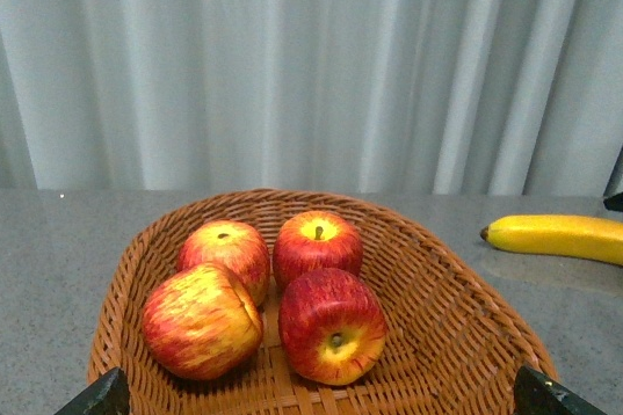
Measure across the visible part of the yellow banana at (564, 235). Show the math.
True size ≈ 4.3 cm
Edges: (561, 255), (568, 214)
Apparent size = sqrt((568 - 561)^2 + (255 - 214)^2) = 42 px
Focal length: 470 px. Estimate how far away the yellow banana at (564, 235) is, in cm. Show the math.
Depth = focal length * true size / apparent size = 470 * 4.3 / 42 = 48.1 cm
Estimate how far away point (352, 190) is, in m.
0.654
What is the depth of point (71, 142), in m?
0.613
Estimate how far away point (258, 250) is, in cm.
32.6
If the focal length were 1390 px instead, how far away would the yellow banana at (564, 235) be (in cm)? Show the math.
Depth = focal length * true size / apparent size = 1390 * 4.3 / 42 = 142.3 cm
